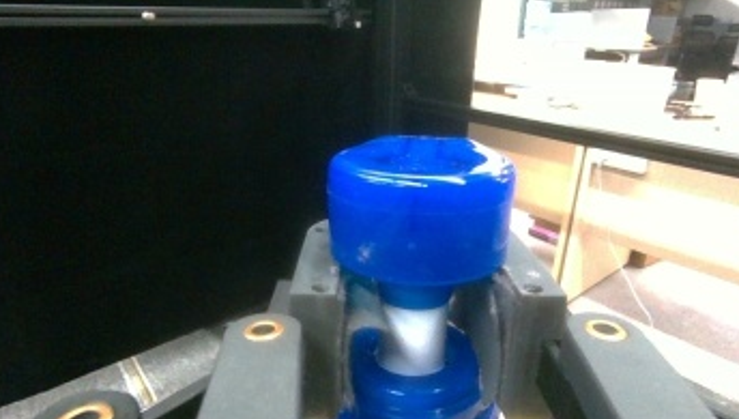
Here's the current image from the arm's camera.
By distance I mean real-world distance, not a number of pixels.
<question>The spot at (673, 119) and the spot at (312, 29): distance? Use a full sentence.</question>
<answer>The real-world distance between the spot at (673, 119) and the spot at (312, 29) is approximately 1.12m.</answer>
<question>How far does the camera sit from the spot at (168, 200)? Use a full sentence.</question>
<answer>The depth of the spot at (168, 200) is 1.23m.</answer>
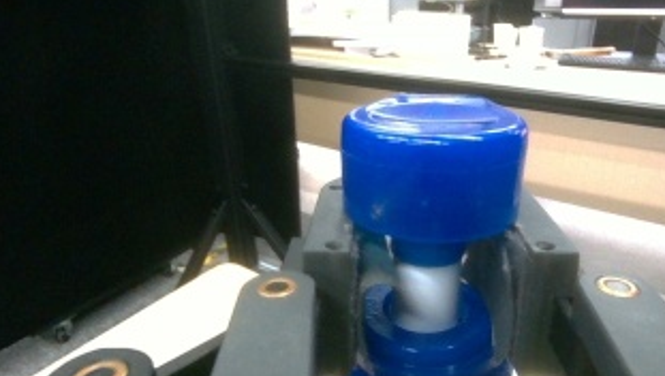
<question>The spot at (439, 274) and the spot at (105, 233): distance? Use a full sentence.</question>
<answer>The real-world distance between the spot at (439, 274) and the spot at (105, 233) is approximately 1.50m.</answer>
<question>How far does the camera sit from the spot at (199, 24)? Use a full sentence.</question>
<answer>The depth of the spot at (199, 24) is 1.39m.</answer>
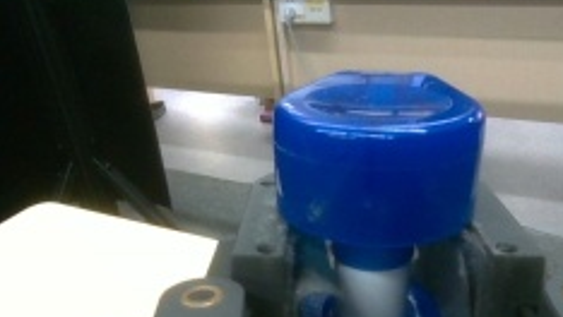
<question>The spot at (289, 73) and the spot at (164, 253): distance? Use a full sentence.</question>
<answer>The real-world distance between the spot at (289, 73) and the spot at (164, 253) is approximately 1.28m.</answer>
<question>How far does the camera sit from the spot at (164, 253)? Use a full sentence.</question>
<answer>The depth of the spot at (164, 253) is 0.54m.</answer>
